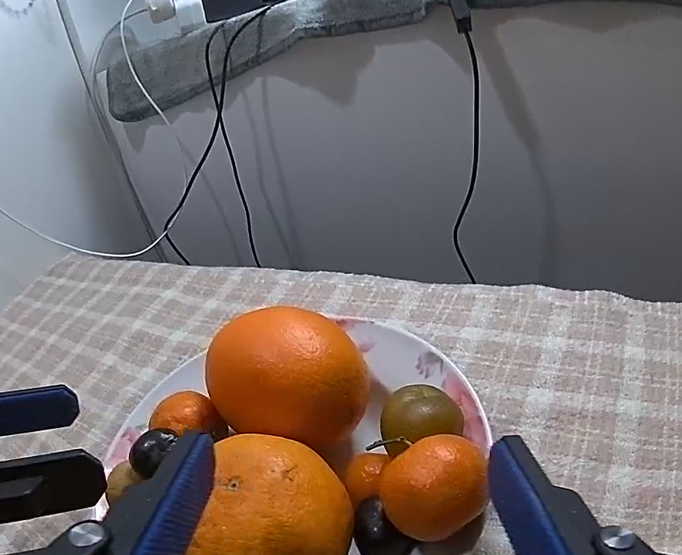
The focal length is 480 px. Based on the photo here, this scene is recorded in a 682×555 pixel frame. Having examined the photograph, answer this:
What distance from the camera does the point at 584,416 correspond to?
199mm

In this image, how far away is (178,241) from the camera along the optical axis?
0.658 m

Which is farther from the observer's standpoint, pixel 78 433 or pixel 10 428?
pixel 78 433

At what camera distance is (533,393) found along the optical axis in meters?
0.219

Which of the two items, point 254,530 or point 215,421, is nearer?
point 254,530

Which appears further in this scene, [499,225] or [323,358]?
[499,225]

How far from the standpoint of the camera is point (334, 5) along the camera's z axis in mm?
361

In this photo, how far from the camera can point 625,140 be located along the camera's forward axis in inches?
12.93

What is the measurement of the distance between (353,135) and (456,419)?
33.6 cm

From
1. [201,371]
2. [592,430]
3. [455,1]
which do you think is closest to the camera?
[592,430]

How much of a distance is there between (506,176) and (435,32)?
0.140 m

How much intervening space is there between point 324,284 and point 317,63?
0.216 m

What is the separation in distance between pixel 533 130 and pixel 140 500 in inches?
15.17

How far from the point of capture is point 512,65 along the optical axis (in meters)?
0.338

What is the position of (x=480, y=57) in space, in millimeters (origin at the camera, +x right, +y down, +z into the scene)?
(111, -179, 346)

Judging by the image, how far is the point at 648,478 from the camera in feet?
0.533

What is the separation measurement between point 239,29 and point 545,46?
0.887ft

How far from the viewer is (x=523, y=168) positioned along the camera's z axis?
1.273ft

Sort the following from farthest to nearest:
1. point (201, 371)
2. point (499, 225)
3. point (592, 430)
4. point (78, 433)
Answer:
point (499, 225)
point (78, 433)
point (201, 371)
point (592, 430)

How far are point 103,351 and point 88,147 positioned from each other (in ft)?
1.181

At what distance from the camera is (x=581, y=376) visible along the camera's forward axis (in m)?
0.219

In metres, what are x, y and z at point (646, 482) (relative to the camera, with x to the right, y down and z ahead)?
(0.133, 0.086, 0.162)

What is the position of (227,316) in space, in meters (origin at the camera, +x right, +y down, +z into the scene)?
(-0.082, 0.028, 0.336)
